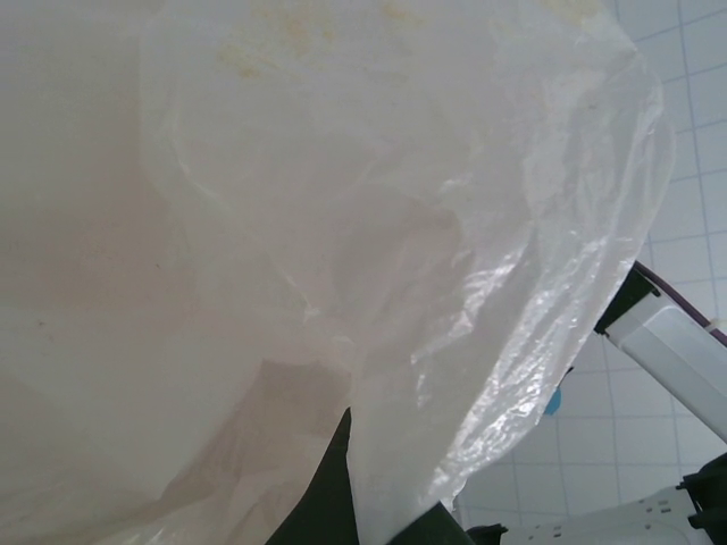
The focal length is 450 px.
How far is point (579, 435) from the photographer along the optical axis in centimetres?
73.4

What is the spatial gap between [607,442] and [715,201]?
0.403 m

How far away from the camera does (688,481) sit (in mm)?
418

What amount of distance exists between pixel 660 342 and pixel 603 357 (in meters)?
0.387

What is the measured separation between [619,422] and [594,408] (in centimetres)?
4.2

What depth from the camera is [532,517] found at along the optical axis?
0.781m

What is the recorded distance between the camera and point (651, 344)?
1.177ft

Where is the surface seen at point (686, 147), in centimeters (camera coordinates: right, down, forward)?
(46.7, -18.3, 63.3)

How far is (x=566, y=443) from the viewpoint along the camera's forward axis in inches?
29.26

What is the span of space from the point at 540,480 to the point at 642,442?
0.582 ft

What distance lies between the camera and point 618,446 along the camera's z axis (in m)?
0.715

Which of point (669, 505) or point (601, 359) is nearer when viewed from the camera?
point (669, 505)

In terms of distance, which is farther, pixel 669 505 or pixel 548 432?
pixel 548 432

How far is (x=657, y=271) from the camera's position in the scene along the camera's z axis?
665 mm

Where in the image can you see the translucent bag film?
(376,228)

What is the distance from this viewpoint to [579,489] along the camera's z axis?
746 millimetres

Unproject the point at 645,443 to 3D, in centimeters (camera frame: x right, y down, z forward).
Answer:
(45.1, 26.8, 70.0)
